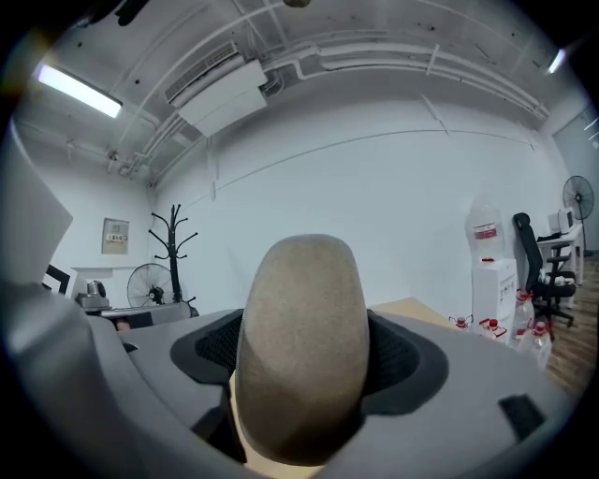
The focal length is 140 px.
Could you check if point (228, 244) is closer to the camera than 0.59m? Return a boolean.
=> False
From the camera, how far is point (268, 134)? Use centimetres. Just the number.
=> 151.1
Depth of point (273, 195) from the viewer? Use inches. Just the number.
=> 54.0
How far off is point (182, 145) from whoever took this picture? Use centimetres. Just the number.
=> 173.7
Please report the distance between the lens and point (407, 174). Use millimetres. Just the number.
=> 1048
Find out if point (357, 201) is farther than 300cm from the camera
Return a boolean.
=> False
